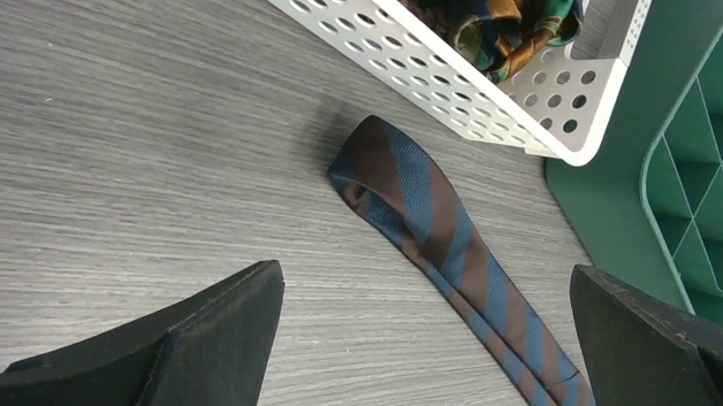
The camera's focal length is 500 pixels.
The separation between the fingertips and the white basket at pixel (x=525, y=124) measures 103 mm.
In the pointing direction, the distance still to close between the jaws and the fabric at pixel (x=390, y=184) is 76 mm.
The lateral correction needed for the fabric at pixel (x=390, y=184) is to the left.
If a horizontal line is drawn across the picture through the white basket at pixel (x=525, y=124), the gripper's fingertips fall below it.
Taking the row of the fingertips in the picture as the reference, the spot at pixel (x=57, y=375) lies below it.
